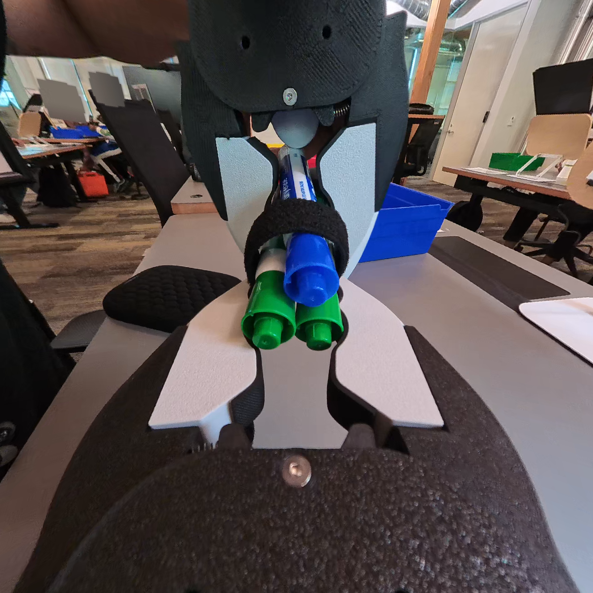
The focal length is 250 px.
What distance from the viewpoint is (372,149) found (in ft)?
0.38

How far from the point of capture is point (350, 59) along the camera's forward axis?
94mm

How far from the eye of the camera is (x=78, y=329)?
42.6 cm

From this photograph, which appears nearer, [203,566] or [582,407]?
[203,566]

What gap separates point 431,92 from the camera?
4954mm

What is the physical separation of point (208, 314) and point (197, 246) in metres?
0.46

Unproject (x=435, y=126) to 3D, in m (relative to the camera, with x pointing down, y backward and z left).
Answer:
(-2.030, -2.970, -1.657)

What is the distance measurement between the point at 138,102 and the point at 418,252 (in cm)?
123.8

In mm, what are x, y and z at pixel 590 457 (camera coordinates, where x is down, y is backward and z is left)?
(129, -199, -235)

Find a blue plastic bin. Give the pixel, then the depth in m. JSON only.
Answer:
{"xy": [407, 224], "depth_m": 0.445}

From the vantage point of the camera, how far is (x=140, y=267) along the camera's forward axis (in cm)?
43.9

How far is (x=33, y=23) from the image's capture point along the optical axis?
204mm

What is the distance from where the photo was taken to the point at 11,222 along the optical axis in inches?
107.20

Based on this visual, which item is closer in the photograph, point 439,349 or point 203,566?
point 203,566

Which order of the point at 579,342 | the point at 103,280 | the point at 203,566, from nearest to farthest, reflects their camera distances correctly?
the point at 203,566 < the point at 579,342 < the point at 103,280

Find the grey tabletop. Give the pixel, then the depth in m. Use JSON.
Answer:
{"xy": [449, 321], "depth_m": 0.335}

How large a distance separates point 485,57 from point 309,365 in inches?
245.55

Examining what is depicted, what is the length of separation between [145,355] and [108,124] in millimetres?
911

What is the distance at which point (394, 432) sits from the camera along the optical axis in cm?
6.2
